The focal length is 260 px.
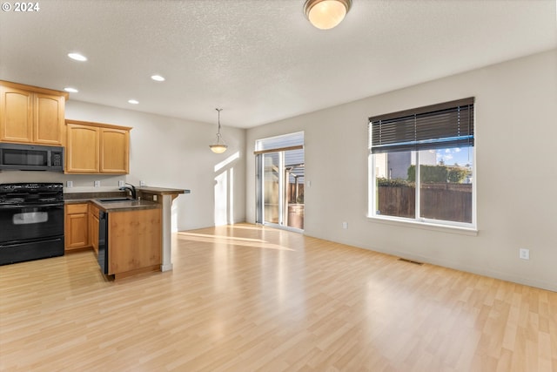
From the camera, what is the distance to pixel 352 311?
2.47 meters

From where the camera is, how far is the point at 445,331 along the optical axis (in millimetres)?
2146

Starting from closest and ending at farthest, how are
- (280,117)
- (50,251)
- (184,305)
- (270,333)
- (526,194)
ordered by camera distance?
1. (270,333)
2. (184,305)
3. (526,194)
4. (50,251)
5. (280,117)

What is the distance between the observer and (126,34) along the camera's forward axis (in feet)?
8.48

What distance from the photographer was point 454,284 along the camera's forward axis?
3.11 metres

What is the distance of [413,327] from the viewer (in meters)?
2.21

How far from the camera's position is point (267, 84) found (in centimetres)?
393

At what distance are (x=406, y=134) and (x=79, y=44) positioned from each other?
177 inches

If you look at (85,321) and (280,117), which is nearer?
(85,321)

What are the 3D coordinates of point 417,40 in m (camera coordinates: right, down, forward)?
(1.46, -1.53, 2.70)

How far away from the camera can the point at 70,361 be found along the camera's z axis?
1.78 m

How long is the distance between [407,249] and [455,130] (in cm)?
192

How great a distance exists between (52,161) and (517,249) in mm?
6778

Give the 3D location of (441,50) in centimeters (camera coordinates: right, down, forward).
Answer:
(185, -154, 290)

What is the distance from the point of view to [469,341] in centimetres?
202

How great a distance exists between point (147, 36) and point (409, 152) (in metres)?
3.94

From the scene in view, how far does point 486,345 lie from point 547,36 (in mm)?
3067

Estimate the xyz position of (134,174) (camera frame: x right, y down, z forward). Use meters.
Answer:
(-3.04, -0.24, 5.40)

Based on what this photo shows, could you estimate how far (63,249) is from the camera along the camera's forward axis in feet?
13.8

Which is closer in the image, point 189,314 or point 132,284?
point 189,314

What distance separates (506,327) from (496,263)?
1.37 metres

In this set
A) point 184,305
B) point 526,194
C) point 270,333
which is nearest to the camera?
point 270,333

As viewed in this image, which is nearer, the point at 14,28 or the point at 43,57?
the point at 14,28
